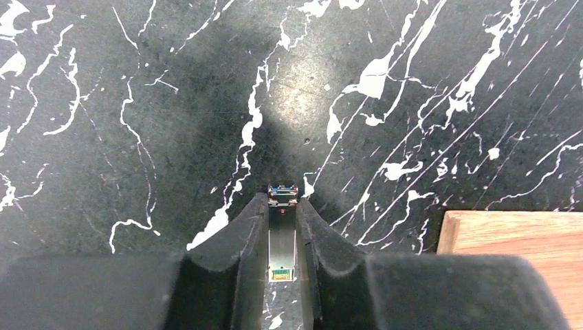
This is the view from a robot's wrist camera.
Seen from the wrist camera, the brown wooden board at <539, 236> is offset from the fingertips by 0.141 metres right.
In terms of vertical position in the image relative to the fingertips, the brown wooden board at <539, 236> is further down.
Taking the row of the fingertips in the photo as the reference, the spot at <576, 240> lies below it.
